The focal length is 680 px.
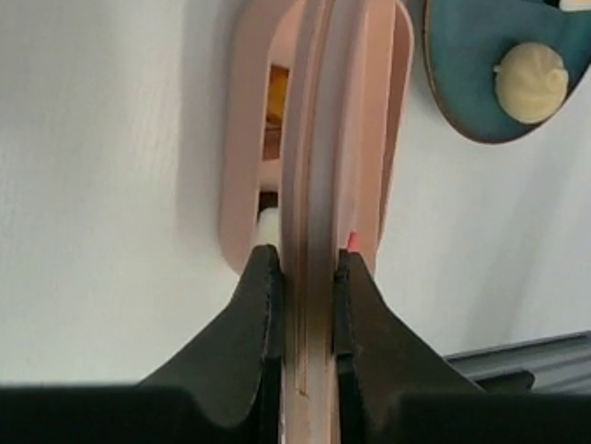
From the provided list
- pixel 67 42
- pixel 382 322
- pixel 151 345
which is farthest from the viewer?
pixel 151 345

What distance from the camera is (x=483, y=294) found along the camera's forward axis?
63.1 cm

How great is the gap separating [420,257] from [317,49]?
443mm

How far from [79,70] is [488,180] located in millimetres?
358

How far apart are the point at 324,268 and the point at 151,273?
28.7cm

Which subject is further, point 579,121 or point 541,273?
point 541,273

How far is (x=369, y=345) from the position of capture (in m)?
0.09

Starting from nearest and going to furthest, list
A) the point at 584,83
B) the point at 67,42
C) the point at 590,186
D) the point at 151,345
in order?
the point at 67,42 → the point at 151,345 → the point at 584,83 → the point at 590,186

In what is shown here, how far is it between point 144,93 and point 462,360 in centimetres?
43.4

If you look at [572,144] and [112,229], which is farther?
[572,144]

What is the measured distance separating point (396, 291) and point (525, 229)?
0.541ft

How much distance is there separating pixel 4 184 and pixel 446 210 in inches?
13.33

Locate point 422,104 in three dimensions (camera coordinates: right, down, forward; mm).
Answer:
(90, -84, 477)

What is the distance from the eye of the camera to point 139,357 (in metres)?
0.42

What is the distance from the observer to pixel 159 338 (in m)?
0.42

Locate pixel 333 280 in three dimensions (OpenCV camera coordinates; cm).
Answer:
(0.7, 1.0, 12.5)

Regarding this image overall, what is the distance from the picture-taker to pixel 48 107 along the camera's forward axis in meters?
0.33

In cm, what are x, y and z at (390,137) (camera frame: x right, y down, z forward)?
(5.9, -5.2, 41.6)

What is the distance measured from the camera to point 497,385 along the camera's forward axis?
688 mm

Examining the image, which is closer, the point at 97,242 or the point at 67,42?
the point at 67,42

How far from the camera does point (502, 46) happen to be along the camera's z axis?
1.608 feet

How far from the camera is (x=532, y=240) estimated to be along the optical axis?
25.36 inches

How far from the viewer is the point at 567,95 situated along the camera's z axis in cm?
53.2
